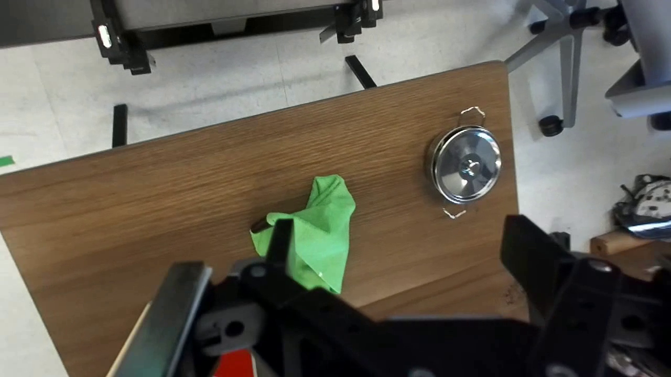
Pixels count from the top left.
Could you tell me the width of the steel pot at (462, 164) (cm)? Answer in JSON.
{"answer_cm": 9.3}

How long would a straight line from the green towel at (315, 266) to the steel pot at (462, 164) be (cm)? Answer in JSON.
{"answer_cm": 22.0}

